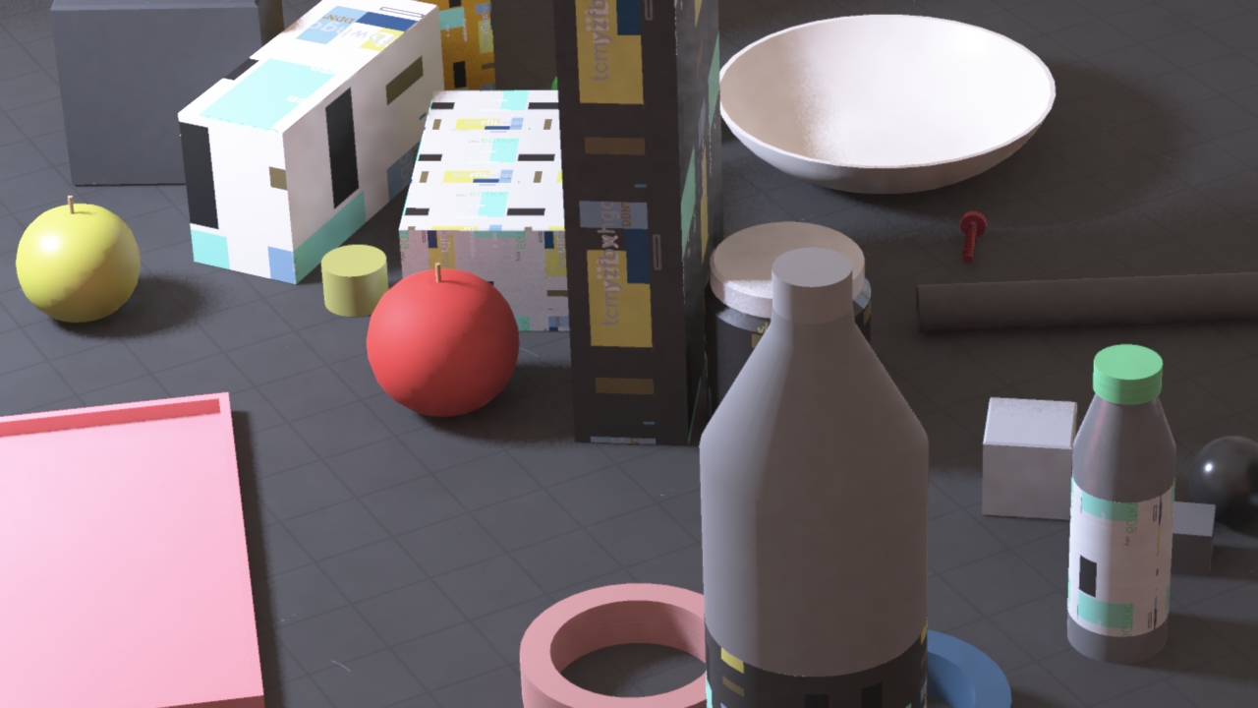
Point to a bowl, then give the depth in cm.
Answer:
[885, 101], 215.1 cm

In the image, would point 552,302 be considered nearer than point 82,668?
No

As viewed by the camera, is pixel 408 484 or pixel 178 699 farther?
pixel 408 484

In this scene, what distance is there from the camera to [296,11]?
2.299 metres

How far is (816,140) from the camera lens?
2116mm

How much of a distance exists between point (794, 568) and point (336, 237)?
2.295 ft

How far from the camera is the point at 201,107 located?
198.1cm

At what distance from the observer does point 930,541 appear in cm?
176.2

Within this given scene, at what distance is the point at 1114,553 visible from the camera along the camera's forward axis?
164.1cm

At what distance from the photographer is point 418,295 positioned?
1.843 m

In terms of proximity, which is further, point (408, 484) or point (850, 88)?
point (850, 88)

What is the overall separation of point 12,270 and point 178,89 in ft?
0.468

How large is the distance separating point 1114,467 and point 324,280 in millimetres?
521

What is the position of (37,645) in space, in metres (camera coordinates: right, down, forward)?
(-0.276, 0.136, 1.707)

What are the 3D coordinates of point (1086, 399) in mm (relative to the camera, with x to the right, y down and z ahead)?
(234, 23, 1868)

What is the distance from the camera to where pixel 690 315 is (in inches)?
72.15

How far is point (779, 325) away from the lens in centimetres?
136.8

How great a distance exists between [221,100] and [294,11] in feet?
1.056

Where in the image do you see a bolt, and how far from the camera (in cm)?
(972, 231), 200.4 cm
